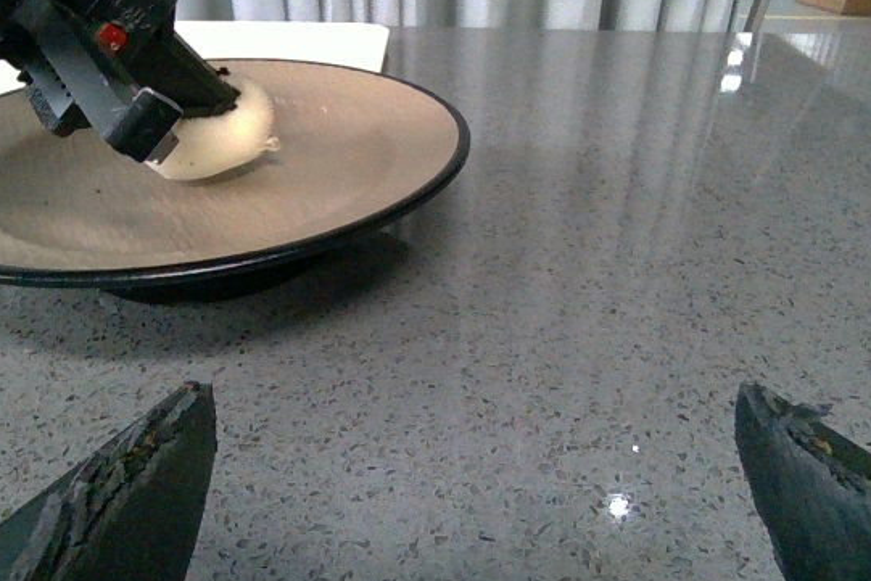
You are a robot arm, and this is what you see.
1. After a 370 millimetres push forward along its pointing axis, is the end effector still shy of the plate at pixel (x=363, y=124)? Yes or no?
no
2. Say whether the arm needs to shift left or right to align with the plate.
left
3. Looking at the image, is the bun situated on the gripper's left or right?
left
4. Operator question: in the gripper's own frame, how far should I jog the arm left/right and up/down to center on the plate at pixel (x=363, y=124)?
left 32 millimetres, then down 32 millimetres
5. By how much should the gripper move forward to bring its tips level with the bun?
188 millimetres
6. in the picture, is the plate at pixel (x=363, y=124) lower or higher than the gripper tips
higher
